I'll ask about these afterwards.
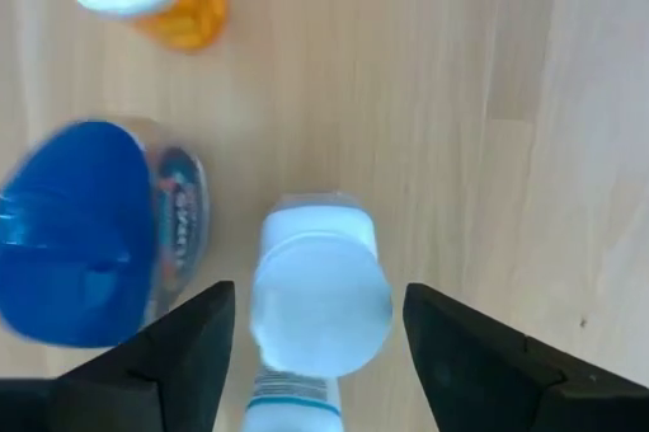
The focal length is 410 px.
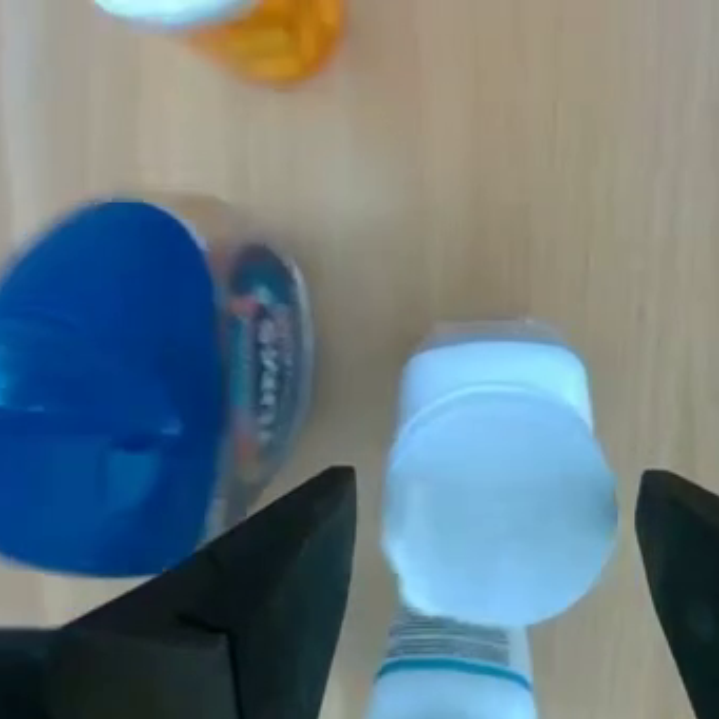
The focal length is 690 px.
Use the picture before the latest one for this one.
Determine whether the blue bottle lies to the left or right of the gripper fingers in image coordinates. Left.
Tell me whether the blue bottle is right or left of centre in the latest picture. Left.
